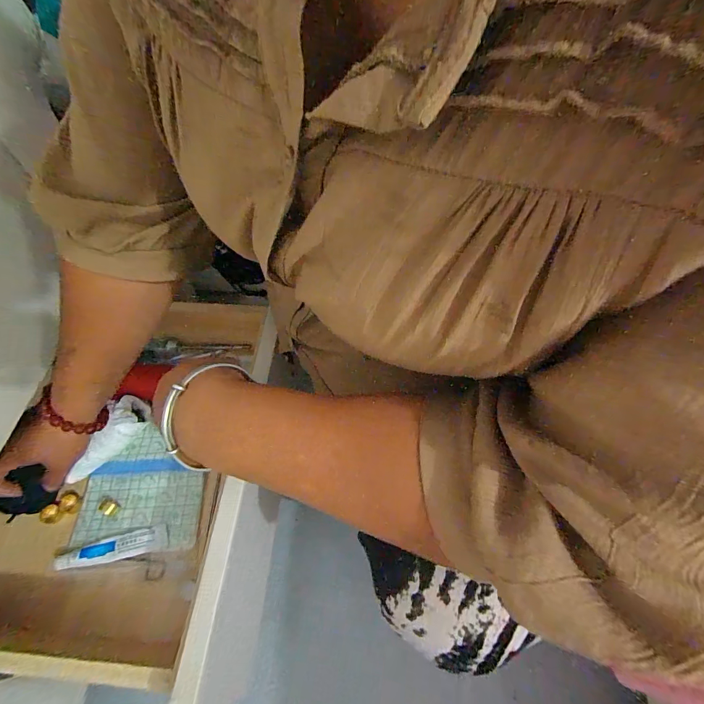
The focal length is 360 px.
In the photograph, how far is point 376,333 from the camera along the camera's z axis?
14.6 centimetres

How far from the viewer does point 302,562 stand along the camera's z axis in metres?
0.515

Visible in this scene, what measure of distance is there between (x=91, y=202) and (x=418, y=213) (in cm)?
23.9

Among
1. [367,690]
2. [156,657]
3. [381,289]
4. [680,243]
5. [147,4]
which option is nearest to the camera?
[680,243]

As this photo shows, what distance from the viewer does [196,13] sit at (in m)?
0.139

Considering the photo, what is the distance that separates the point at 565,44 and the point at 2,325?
430 mm

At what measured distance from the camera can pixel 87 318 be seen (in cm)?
30.5

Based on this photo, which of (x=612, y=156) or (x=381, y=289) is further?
(x=381, y=289)

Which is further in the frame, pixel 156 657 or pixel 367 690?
pixel 367 690

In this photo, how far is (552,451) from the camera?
124 millimetres

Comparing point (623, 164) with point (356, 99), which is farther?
point (356, 99)

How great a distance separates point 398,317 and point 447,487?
7.4cm

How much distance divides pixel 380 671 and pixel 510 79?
23.67 inches

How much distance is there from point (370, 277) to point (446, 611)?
170mm

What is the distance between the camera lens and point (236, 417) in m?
0.187

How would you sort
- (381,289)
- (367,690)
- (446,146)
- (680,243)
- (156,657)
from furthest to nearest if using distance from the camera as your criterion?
(367,690)
(156,657)
(381,289)
(446,146)
(680,243)

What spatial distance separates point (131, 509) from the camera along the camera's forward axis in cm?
39.5

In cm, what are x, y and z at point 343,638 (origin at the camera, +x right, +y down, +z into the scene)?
(-1.2, 38.1, 47.5)

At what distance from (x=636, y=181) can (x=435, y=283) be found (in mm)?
54

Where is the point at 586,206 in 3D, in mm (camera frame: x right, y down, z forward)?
(54, -33, 82)

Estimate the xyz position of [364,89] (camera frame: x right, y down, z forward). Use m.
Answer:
(0.004, -0.073, 0.100)

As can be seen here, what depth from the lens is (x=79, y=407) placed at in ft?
1.102

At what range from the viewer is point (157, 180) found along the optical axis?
24.9 centimetres
